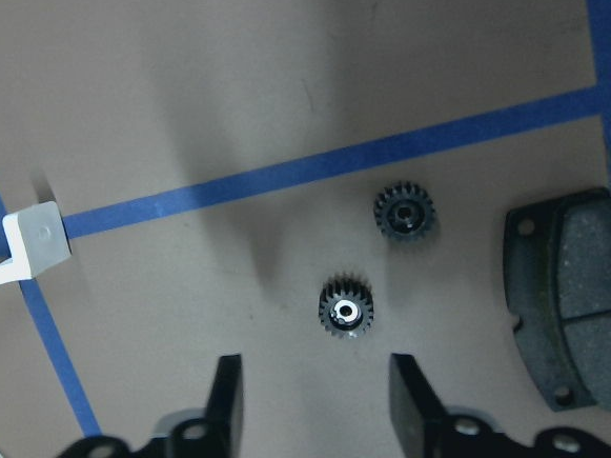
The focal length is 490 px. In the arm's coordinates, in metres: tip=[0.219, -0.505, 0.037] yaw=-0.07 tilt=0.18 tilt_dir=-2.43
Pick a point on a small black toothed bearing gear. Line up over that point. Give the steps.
Small black toothed bearing gear: pixel (345, 299)
Where the gripper would land: (321, 323)
Offset right in the picture ≈ 0.009 m
Offset up in the picture ≈ 0.012 m
Picture right, in the arm's axes = (cos(yaw), sin(yaw)) = (cos(-0.07), sin(-0.07)) = (0.998, -0.070)
Picture up, in the arm's axes = (-sin(yaw), cos(yaw)) = (0.070, 0.998)
Move = offset right × picture right + offset up × picture up = 0.009 × (0.998, -0.070) + 0.012 × (0.070, 0.998) = (0.010, 0.011) m
New position = tip + move = (0.219, -0.505) + (0.010, 0.011) = (0.229, -0.494) m
Distance to move = √(0.010² + 0.011²) = 0.015 m
Already lined up (within 0.02 m)? 0.015 < 0.02, so yes
